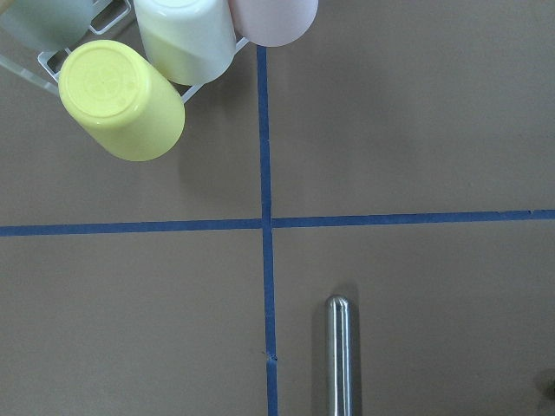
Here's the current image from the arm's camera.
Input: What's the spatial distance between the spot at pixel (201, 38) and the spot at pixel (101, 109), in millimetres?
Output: About 85 mm.
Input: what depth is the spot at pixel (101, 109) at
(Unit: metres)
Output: About 0.248 m.
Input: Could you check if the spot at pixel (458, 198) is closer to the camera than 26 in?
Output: Yep.
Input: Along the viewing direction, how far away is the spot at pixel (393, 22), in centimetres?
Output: About 40.6 cm.
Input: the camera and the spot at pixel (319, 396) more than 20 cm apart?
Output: Yep.
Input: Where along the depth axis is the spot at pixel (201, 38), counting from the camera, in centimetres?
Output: About 27.7 cm.
